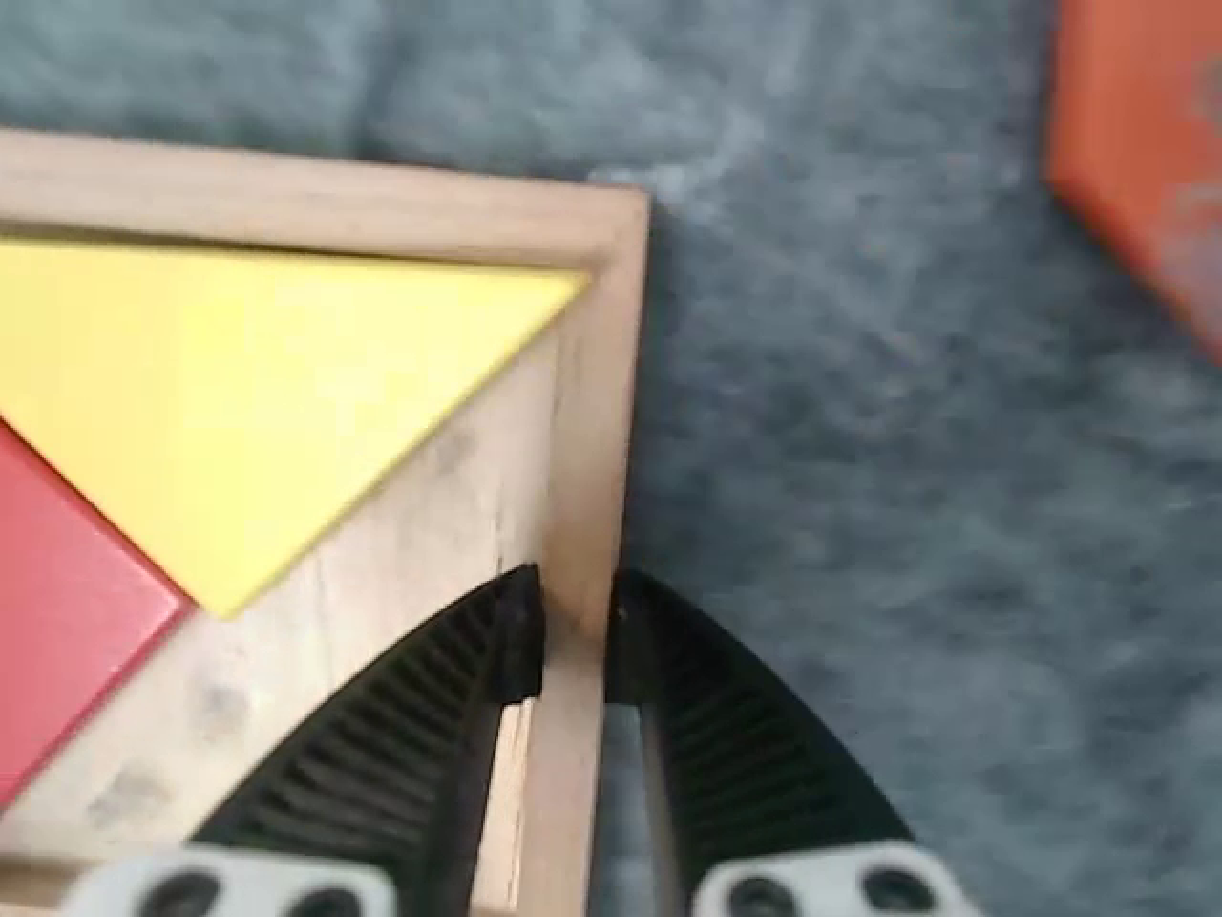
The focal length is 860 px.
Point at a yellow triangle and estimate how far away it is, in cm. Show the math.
Location: (249, 375)
Edge pixels: (275, 579), (294, 252)
Apparent size = √((294 - 275)² + (579 - 252)²) = 328 px
Physical size ≈ 4.4 cm
Distance from the camera = focal length · physical size / apparent size = 860 · 4.4 / 328 = 11.5 cm
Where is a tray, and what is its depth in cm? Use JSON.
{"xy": [590, 383], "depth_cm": 11.2}
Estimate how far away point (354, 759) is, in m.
0.088
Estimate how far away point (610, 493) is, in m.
0.117
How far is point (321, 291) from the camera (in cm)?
10.8
